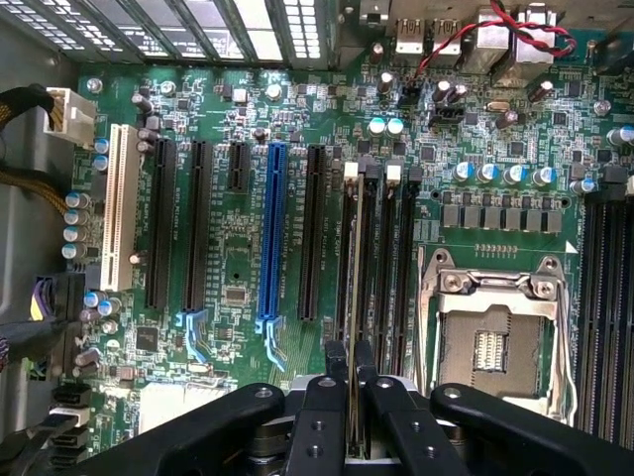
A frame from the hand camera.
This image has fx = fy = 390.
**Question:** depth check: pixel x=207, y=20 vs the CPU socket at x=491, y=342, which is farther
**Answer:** I'd go with the CPU socket at x=491, y=342.

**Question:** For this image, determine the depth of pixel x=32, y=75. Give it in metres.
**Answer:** Pixel x=32, y=75 sits about 0.193 metres away.

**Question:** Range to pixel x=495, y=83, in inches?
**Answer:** Roughly 7.8 inches.

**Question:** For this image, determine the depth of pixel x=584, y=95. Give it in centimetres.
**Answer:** 19.9 centimetres.

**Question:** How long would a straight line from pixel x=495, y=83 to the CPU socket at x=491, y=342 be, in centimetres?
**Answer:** That's roughly 13.2 centimetres.

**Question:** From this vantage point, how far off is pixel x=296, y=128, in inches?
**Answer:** Around 8.1 inches.

